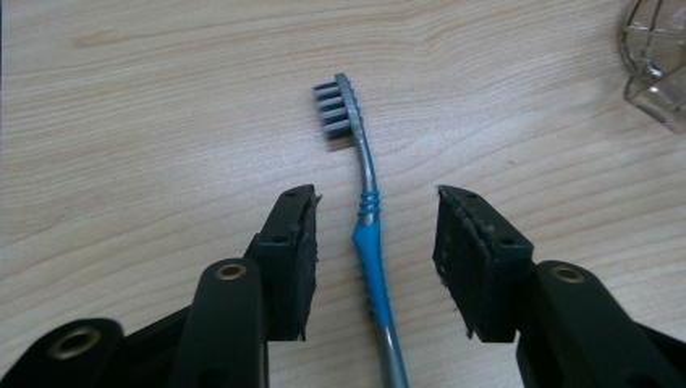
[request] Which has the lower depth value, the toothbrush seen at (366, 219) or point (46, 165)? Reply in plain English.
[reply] The toothbrush seen at (366, 219) is closest.
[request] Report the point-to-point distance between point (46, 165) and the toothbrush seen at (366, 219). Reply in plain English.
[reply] 147 mm or so.
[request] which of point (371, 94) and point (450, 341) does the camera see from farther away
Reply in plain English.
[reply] Farther: point (371, 94)
